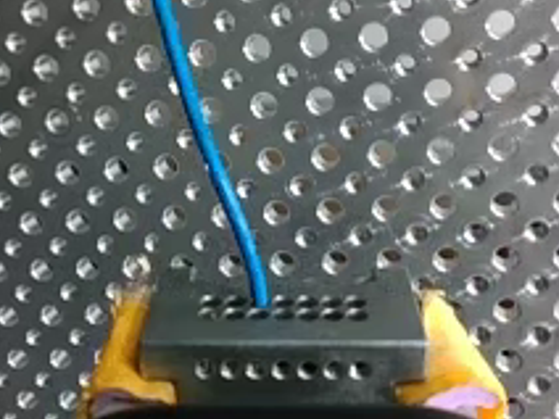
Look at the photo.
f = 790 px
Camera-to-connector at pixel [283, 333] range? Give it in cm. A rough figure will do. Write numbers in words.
Eleven centimetres.
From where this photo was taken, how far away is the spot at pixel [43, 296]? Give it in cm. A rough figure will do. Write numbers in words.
Thirty-two centimetres.
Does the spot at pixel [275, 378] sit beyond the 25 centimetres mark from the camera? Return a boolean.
False
